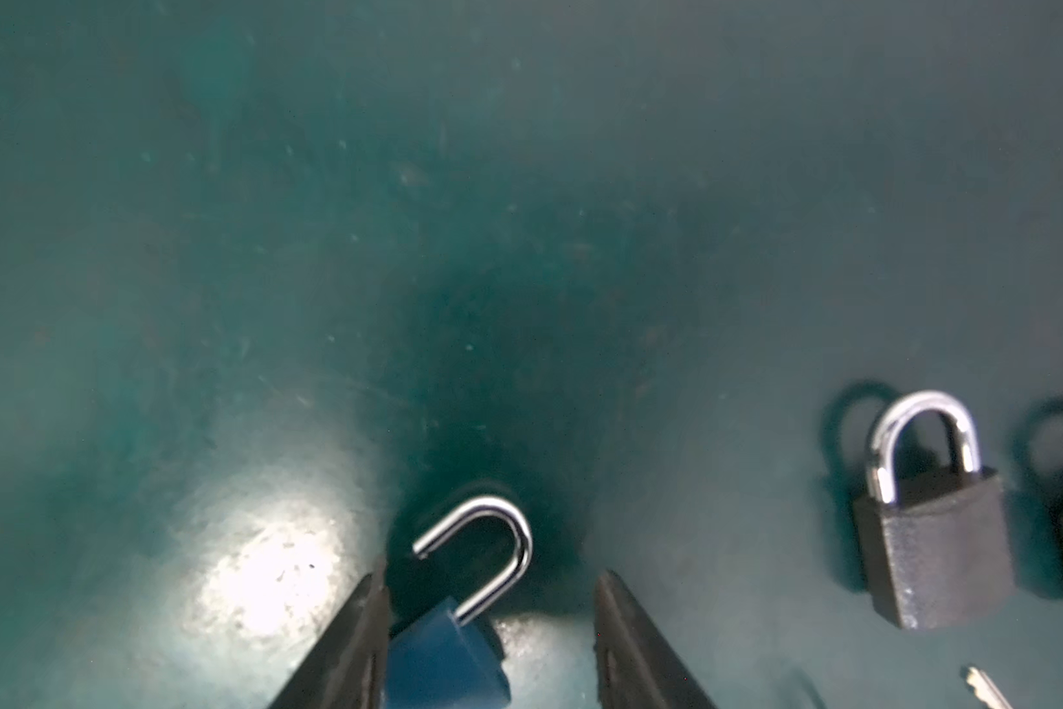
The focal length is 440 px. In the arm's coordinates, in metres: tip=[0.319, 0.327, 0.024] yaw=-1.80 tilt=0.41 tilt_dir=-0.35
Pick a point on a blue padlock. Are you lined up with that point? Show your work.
Blue padlock: pixel (439, 674)
Spot straight below the gripper: (487, 582)
Error right in the picture ≈ -0.010 m
Error up in the picture ≈ -0.015 m
Picture right, in the arm's axes = (cos(yaw), sin(yaw)) = (cos(-1.80), sin(-1.80)) = (-0.227, -0.974)
Picture up, in the arm's axes = (-sin(yaw), cos(yaw)) = (0.974, -0.227)
Move = error right · picture right + error up · picture up = -0.010 · (-0.227, -0.974) + (-0.015) · (0.974, -0.227) = (-0.012, 0.013) m
Target = tip + move = (0.319, 0.327) + (-0.012, 0.013) = (0.307, 0.340) m
Length of the move = √((-0.012)² + 0.013²) = 0.018 m
Lined up (within 0.02 m)? 0.018 < 0.02, so yes
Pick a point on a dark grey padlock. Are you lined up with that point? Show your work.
Dark grey padlock: pixel (931, 546)
Spot straight below the gripper: (487, 582)
Error right in the picture ≈ 0.102 m
Error up in the picture ≈ 0.006 m
Picture right, in the arm's axes = (cos(yaw), sin(yaw)) = (cos(-1.80), sin(-1.80)) = (-0.227, -0.974)
Picture up, in the arm's axes = (-sin(yaw), cos(yaw)) = (0.974, -0.227)
Move = error right · picture right + error up · picture up = 0.102 · (-0.227, -0.974) + 0.006 · (0.974, -0.227) = (-0.017, -0.101) m
Target = tip + move = (0.319, 0.327) + (-0.017, -0.101) = (0.302, 0.226) m
Length of the move = √((-0.017)² + (-0.101)²) = 0.102 m
Lined up (within 0.02 m)? 0.102 ≥ 0.02, so no
